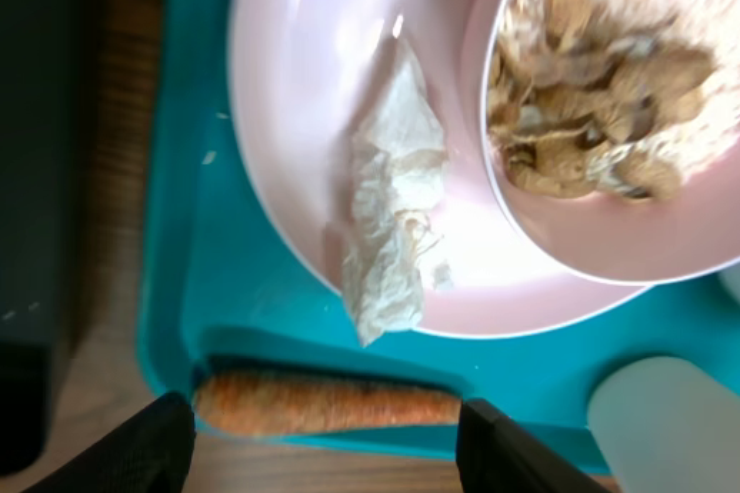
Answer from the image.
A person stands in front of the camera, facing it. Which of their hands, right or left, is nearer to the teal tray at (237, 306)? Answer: right
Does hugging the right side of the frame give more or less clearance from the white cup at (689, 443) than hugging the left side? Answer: less
